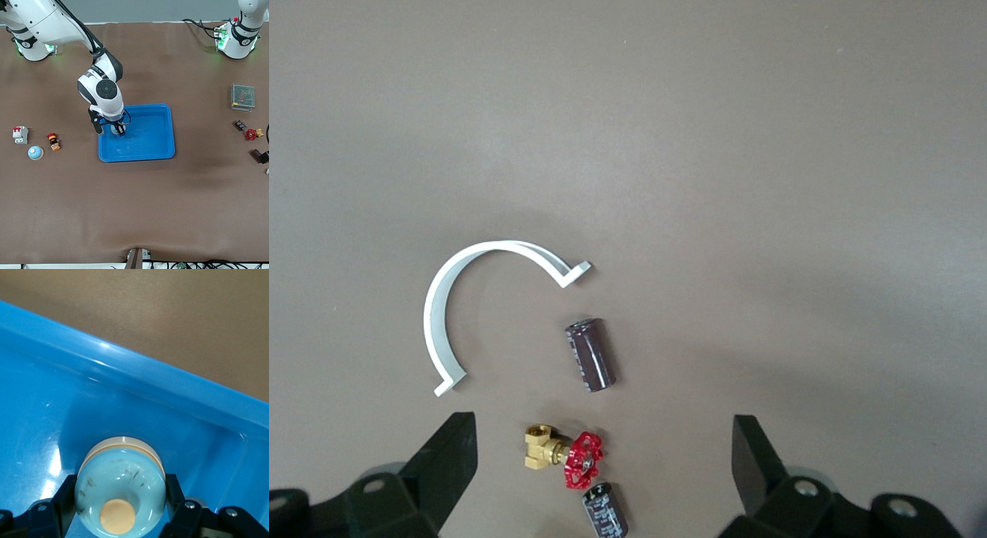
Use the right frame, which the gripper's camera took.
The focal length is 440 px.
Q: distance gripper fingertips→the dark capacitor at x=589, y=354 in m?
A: About 0.227 metres
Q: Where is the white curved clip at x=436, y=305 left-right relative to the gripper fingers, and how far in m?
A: 0.180 metres left
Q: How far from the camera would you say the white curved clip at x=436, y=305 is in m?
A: About 0.422 metres
